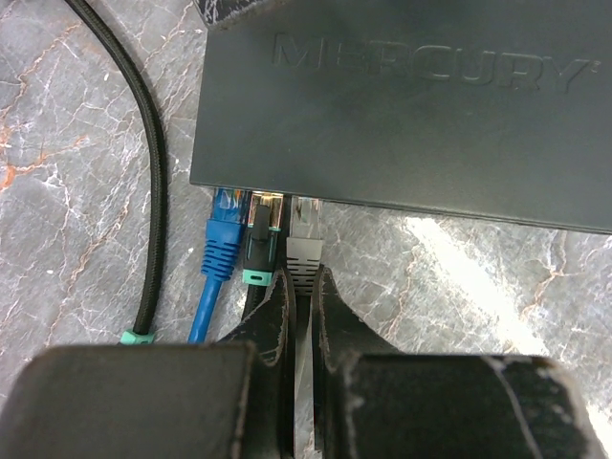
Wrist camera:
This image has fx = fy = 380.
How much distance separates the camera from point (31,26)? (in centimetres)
16.0 cm or so.
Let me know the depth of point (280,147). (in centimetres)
Around 12.9 cm.
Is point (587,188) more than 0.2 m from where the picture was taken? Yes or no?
no
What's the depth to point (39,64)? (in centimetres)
Its depth is about 16.0 cm.
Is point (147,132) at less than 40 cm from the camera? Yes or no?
yes
